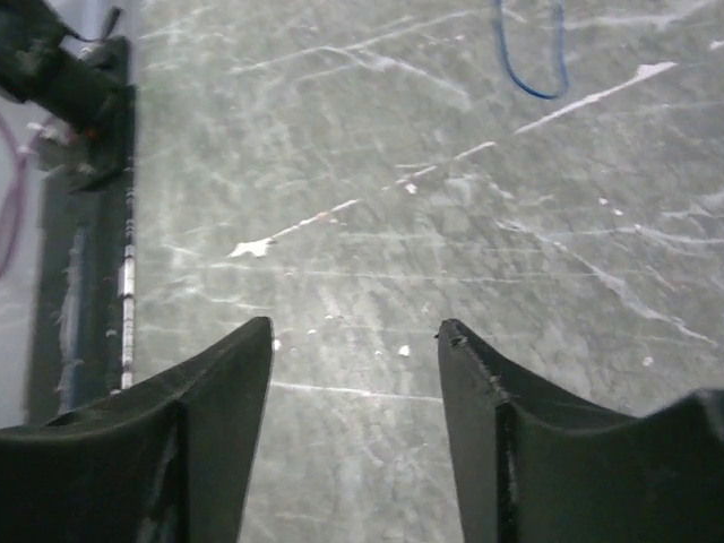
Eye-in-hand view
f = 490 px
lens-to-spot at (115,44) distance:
0.56 meters
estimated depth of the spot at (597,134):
0.30 meters
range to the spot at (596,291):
0.27 meters
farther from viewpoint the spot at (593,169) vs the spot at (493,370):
the spot at (593,169)
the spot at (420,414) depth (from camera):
0.28 meters
